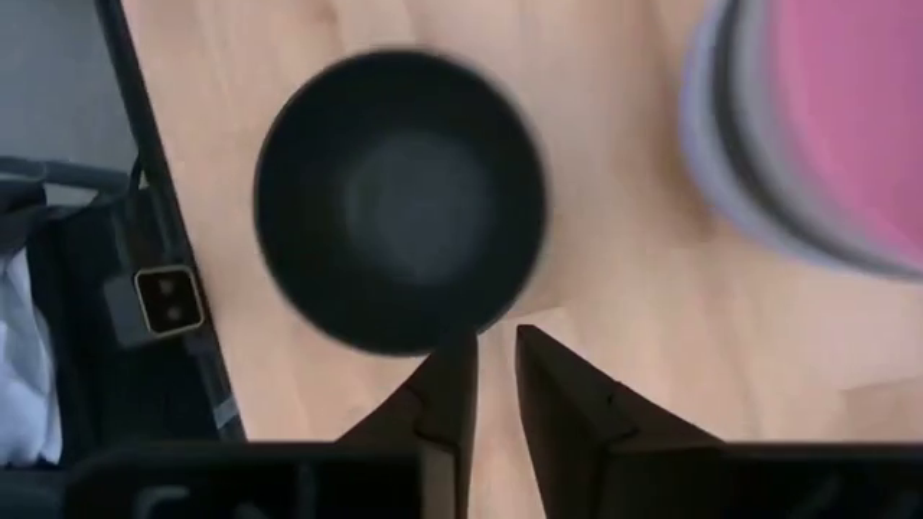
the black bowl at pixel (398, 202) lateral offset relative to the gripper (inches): left: 1.8
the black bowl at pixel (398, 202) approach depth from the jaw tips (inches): 7.1
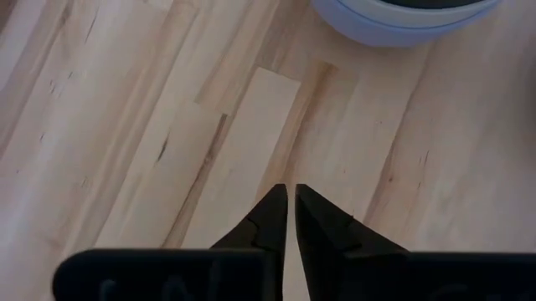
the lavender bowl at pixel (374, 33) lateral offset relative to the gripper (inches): right: 2.4
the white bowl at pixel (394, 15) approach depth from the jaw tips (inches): 3.2
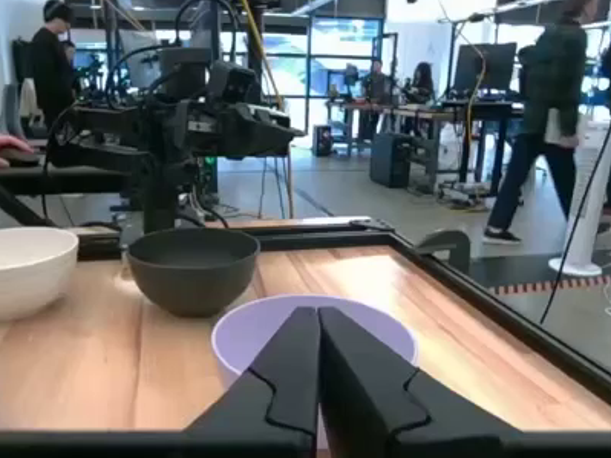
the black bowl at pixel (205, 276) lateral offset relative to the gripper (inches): left: 3.2
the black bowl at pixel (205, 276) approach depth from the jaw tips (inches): 14.5
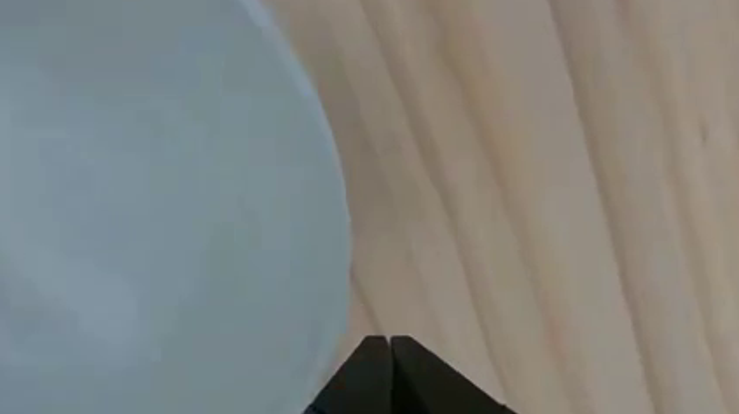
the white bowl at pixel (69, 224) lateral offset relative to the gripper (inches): left: 4.2
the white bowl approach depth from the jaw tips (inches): 3.7
